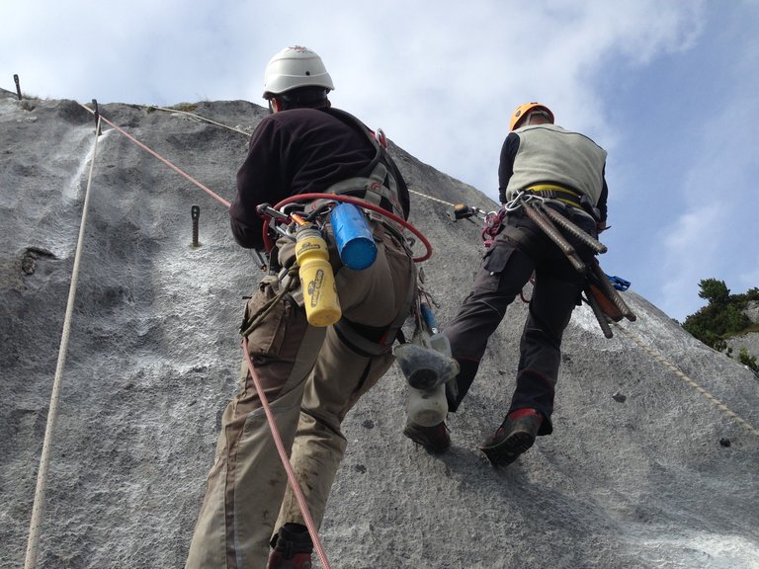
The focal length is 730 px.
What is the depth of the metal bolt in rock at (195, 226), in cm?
683.6
